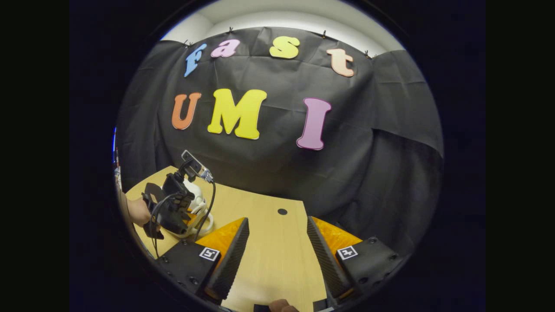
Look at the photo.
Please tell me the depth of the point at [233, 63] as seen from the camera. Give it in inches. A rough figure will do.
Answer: Somewhere near 25in.
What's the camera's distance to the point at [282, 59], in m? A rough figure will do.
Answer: It's roughly 0.63m from the lens.
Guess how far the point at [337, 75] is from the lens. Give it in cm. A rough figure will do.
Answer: It's roughly 65cm from the lens.
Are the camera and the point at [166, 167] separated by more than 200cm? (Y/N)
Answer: N.
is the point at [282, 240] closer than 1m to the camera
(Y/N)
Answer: Y.
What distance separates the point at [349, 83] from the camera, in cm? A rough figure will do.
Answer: Somewhere near 65cm.
